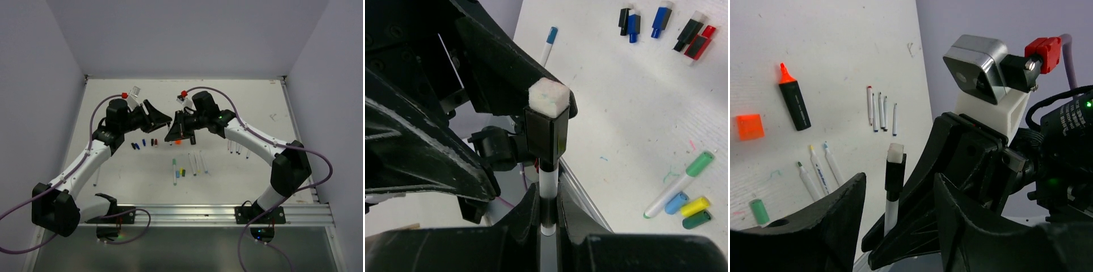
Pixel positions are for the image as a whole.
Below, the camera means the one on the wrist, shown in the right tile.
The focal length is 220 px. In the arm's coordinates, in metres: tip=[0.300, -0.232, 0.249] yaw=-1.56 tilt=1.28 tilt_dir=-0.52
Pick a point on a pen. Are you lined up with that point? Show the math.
Pen: at (891, 211)
Going straight down, the gripper lands at: (737, 170)
Gap right in the image ≈ 0.002 m
Gap up in the image ≈ -0.025 m
Image right, in the arm's axes = (cos(yaw), sin(yaw)) = (cos(-1.56), sin(-1.56)) = (0.011, -1.000)
Image up, in the arm's axes = (-sin(yaw), cos(yaw)) = (1.000, 0.011)
Move = gap right × image right + gap up × image up = 0.002 × (0.011, -1.000) + (-0.025) × (1.000, 0.011) = (-0.025, -0.002) m
Goal = tip + move = (0.300, -0.232) + (-0.025, -0.002) = (0.275, -0.234) m
Length of the move = √((-0.025)² + (-0.002)²) = 0.025 m
Lined up (within 0.02 m)? 0.025 ≥ 0.02, so no
